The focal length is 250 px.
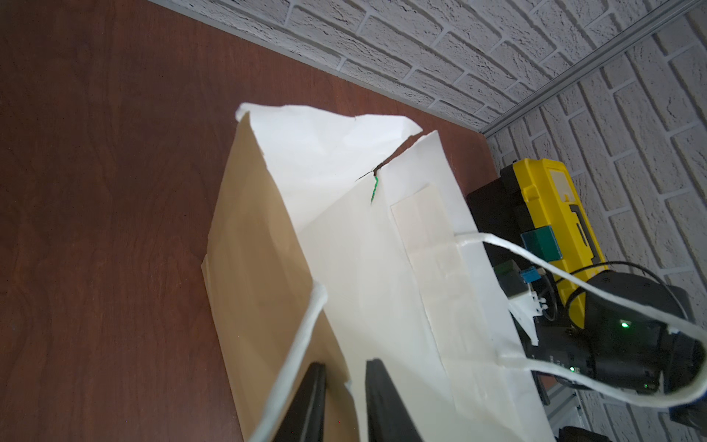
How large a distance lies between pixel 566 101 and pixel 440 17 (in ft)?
1.569

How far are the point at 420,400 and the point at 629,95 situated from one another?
83.5 centimetres

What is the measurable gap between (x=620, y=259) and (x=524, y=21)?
565 millimetres

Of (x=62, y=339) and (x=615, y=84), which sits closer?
(x=62, y=339)

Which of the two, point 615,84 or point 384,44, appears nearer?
point 384,44

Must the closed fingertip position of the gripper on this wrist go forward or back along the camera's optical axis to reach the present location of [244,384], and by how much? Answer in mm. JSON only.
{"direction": "forward", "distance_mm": 128}

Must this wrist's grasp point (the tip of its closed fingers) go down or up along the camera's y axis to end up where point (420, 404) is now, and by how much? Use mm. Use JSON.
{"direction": "down", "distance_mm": 98}

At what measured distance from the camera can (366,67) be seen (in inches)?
22.69

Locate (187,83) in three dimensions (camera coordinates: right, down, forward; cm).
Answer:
(-23.5, -19.4, 36.0)

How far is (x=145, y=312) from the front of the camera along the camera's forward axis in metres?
0.265

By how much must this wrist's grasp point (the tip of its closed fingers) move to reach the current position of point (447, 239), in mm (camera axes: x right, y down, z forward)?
(81, -40, 109)

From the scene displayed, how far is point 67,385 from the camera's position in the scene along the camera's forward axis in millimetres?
223

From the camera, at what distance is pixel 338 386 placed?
0.088 metres

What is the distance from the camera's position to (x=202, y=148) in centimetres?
34.4

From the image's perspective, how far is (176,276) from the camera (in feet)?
0.945

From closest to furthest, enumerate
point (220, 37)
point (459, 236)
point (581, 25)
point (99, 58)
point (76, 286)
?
point (459, 236)
point (76, 286)
point (99, 58)
point (220, 37)
point (581, 25)

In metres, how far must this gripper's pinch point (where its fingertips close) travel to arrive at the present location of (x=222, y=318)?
0.209

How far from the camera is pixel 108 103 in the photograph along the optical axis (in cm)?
30.3

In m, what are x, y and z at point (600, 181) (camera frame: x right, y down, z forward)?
(0.642, -0.107, 0.630)

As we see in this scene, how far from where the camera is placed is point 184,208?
31.2cm

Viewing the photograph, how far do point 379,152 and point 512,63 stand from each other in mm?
676

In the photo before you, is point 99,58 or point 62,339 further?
point 99,58

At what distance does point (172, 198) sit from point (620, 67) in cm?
98.8

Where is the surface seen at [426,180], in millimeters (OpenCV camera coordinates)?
(66, -36, 209)

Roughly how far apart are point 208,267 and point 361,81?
53.1 cm

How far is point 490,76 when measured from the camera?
0.657 meters

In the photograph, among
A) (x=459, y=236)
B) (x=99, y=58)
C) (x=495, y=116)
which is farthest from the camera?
(x=495, y=116)
